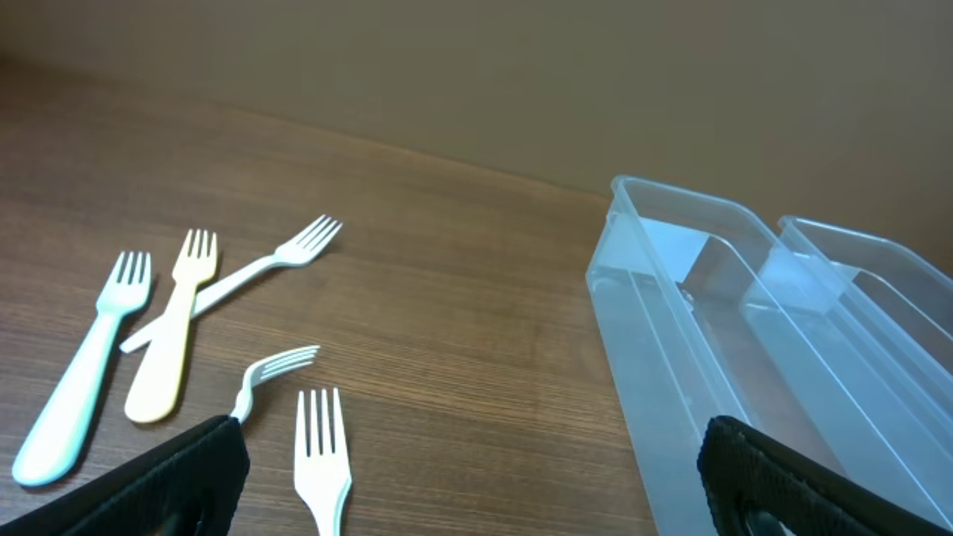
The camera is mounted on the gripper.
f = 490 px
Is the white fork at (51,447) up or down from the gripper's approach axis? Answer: Move the gripper down.
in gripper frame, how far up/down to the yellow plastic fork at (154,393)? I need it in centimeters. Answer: It's 9.5 cm down.
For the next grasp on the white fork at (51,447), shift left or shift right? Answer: For the white fork at (51,447), it's left.
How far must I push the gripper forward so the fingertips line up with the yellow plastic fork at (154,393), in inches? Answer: 4.9 in along the approach axis.
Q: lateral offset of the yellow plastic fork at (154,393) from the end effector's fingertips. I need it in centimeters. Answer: 16.8 cm left, roughly.
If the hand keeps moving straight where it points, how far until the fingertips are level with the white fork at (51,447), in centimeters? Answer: Roughly 8.7 cm ahead of the tips.
